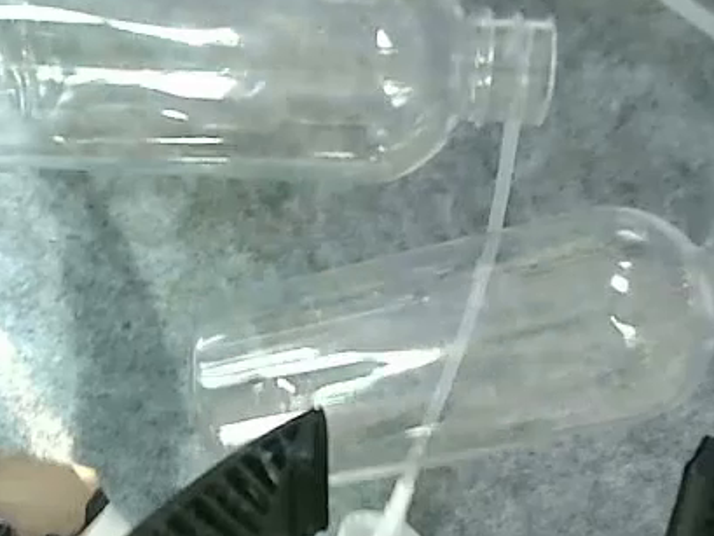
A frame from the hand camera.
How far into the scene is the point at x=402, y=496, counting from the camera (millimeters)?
roughly 192 mm

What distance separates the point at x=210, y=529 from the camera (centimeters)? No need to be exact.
roughly 10 cm

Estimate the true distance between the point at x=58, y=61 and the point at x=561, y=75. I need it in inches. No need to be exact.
roughly 4 in

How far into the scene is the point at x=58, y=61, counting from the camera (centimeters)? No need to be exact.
roughly 17 cm

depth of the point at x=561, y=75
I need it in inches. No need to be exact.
roughly 6 in

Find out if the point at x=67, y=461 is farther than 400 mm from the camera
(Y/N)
N

